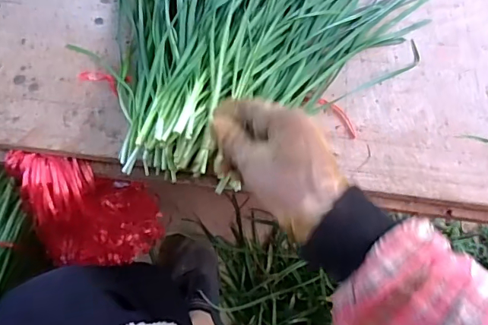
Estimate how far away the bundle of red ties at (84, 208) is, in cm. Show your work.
Endpoints: (6, 154), (163, 235)
Physical size ≈ 20.8 cm
Size in pixels = sqrt((163 - 6)^2 + (235 - 154)^2) = 177 px
Focal length ≈ 440 px
Distance = focal length * physical size / size in pixels = 440 * 20.8 / 177 = 51.7 cm
